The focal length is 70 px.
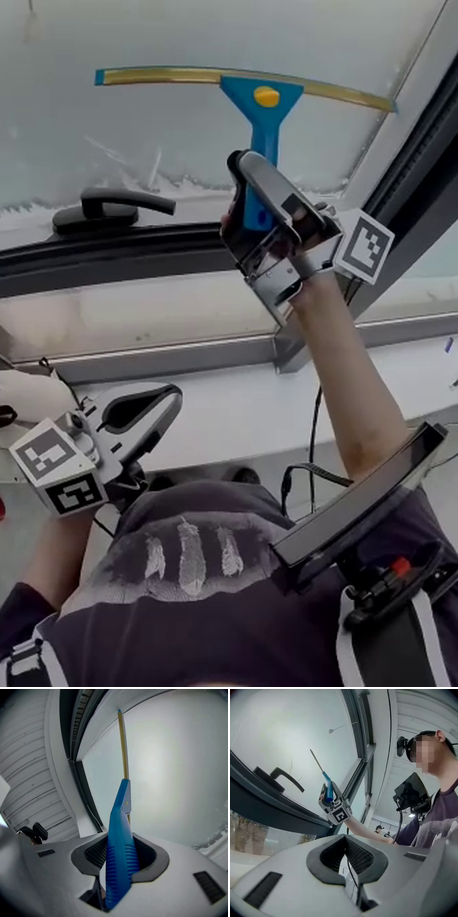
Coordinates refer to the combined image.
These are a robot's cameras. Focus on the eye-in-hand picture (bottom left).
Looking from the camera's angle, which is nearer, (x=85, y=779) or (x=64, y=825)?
(x=85, y=779)

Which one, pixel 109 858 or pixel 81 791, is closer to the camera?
pixel 109 858

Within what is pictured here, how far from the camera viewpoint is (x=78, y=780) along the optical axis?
50.5cm

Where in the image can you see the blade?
(123, 747)

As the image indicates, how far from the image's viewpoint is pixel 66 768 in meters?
0.965

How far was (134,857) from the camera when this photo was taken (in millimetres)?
64

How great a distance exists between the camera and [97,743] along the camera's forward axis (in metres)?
0.211

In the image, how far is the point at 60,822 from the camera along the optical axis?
4.801 feet

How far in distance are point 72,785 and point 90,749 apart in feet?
3.459

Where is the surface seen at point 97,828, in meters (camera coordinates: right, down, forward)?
(-0.205, 0.303, 0.784)

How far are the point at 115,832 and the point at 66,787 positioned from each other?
1347mm

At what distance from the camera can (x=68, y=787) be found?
1092 millimetres

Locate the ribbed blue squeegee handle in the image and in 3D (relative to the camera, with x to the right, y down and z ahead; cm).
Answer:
(119,863), at (0.4, 6.7, 6.0)

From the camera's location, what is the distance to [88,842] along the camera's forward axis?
6.7 centimetres

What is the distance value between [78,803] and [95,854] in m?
1.403

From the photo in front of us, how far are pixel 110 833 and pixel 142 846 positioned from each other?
44 mm

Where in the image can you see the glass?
(189, 769)

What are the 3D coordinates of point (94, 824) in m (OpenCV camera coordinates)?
(-0.218, 0.245, 0.744)

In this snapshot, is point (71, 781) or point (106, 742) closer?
point (106, 742)

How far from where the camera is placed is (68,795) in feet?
3.724
